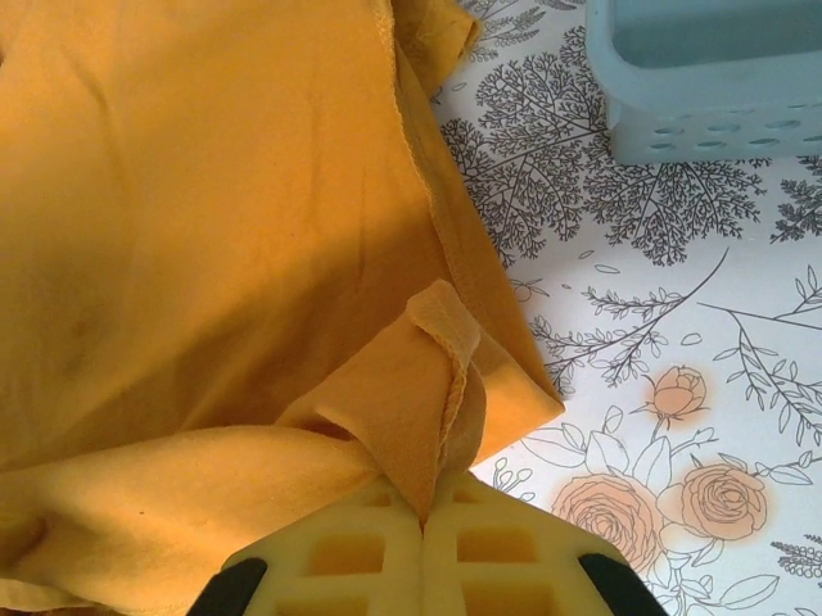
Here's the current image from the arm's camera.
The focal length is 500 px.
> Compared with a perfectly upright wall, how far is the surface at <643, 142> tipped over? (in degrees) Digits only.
5
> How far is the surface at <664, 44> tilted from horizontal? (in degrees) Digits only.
4
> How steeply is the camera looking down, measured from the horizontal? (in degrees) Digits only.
71
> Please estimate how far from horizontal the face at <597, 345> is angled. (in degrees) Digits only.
0
